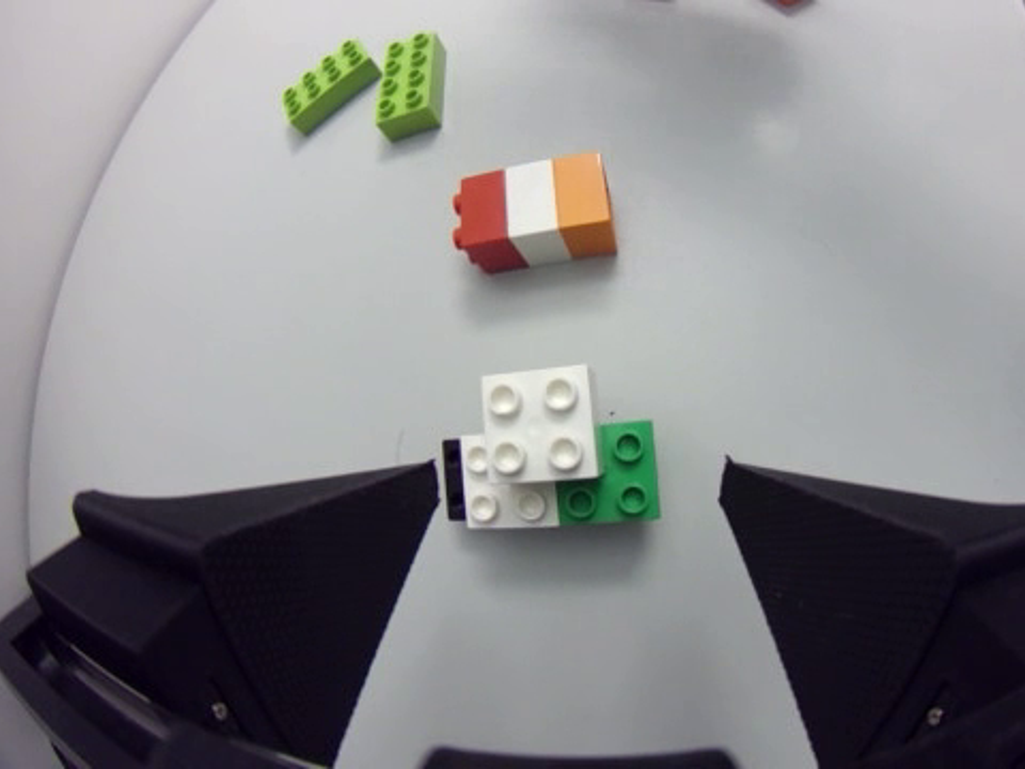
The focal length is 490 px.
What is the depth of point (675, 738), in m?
0.153
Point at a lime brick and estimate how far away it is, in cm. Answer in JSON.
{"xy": [344, 73], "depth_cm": 23.3}
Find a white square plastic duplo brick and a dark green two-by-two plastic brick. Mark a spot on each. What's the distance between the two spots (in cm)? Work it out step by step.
White square plastic duplo brick: pixel (539, 402), depth ≈ 13.4 cm
Dark green two-by-two plastic brick: pixel (613, 498), depth ≈ 14.3 cm
Offset across the image ≈ 3.8 cm
Depth offset = 14.3 − 13.4 = 0.9 cm
Distance = √(offset across the image² + depth offset²) = √(3.8² + 0.9²) = 3.9 cm
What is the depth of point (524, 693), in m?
0.168
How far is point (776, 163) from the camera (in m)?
0.195
